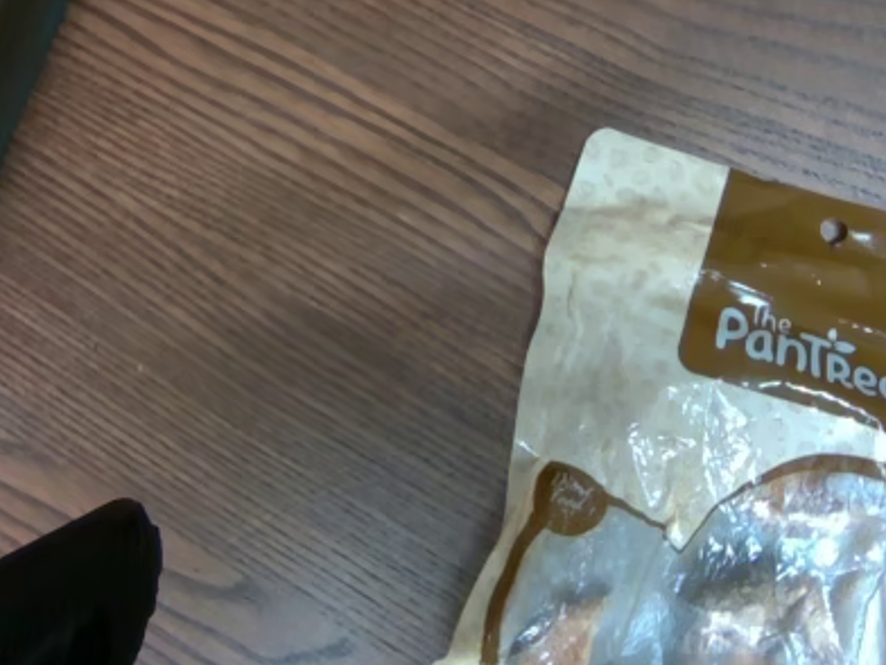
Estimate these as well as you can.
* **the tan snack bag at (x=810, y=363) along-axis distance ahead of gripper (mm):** 98
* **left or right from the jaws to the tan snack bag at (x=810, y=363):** right
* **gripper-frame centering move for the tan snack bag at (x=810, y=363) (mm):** right 75, then down 34
